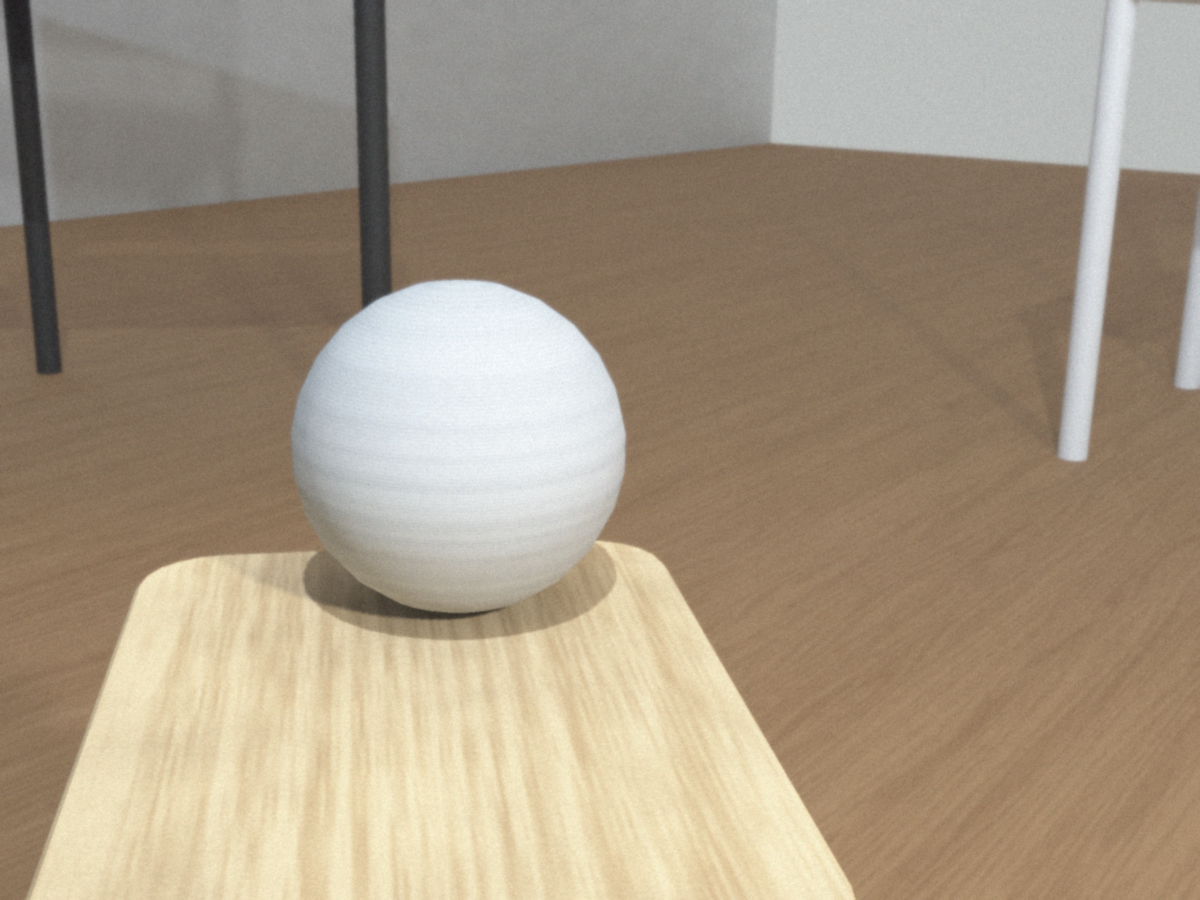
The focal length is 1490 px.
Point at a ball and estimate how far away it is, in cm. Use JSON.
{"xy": [458, 446], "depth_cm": 26.6}
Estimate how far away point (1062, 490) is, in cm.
135.3
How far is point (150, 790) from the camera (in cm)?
23.2
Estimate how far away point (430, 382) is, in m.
0.268
